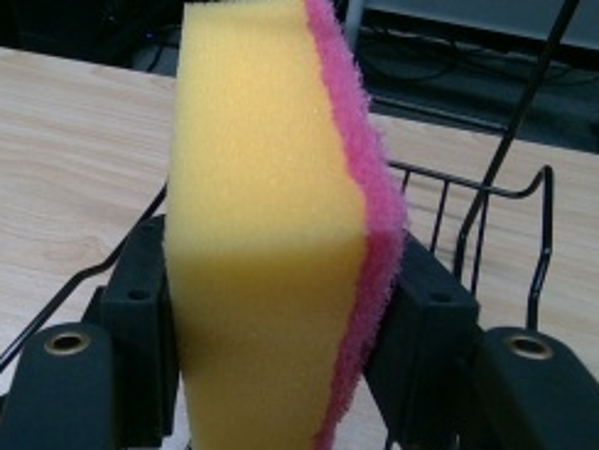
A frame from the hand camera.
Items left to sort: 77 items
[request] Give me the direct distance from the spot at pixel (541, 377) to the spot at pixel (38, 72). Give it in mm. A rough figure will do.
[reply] 384 mm.
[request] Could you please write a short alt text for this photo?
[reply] A yellow and pink sponge is held between two black gripper jaws above a wire rack on a wooden surface.
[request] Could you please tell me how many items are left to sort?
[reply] 77 items
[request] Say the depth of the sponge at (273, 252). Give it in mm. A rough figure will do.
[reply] 60 mm.
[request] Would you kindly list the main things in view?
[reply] Sponge, black gripper jaws, black wire rack, wooden tabletop, cables
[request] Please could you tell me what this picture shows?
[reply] It shows a robot-style gripper holding a two-tone scouring sponge, with a black wire rack and a light wooden table behind it.
